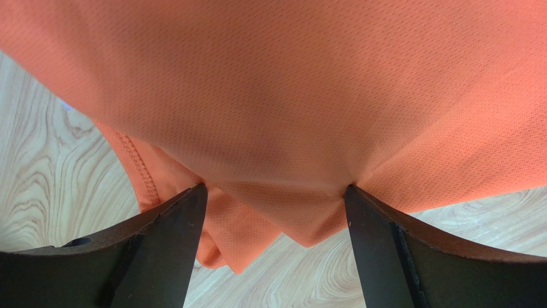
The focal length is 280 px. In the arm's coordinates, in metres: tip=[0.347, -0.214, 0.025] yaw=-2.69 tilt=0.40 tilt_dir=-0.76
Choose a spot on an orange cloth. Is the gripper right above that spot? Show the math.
Orange cloth: pixel (289, 96)
Spot straight below the gripper: (275, 192)
Gap right in the image ≈ 0.007 m
Gap up in the image ≈ 0.056 m
Image right, in the arm's axes = (cos(yaw), sin(yaw)) = (cos(-2.69), sin(-2.69)) = (-0.900, -0.436)
Image up, in the arm's axes = (-sin(yaw), cos(yaw)) = (0.436, -0.900)
Move = gap right × image right + gap up × image up = 0.007 × (-0.900, -0.436) + 0.056 × (0.436, -0.900) = (0.018, -0.053) m
Goal = tip + move = (0.347, -0.214) + (0.018, -0.053) = (0.365, -0.267) m
Length of the move = √(0.018² + (-0.053)²) = 0.056 m
Lined up (within 0.02 m)? 0.056 ≥ 0.02, so no
